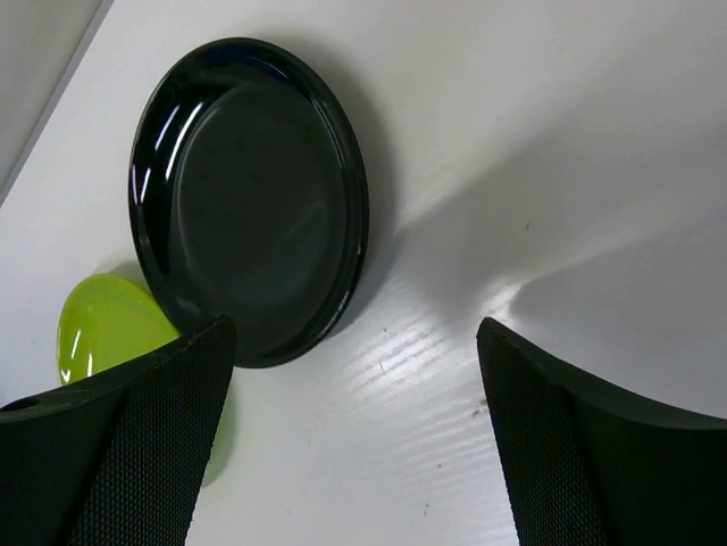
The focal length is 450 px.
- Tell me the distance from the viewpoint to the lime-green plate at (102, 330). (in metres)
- Approximately 0.291m
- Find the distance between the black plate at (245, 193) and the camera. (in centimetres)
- Approximately 21.6cm
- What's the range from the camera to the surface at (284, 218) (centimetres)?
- Approximately 20.6cm
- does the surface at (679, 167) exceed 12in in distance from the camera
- No
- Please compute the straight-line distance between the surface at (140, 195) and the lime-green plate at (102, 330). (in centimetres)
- Approximately 11.1cm
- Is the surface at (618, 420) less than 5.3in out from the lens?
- Yes
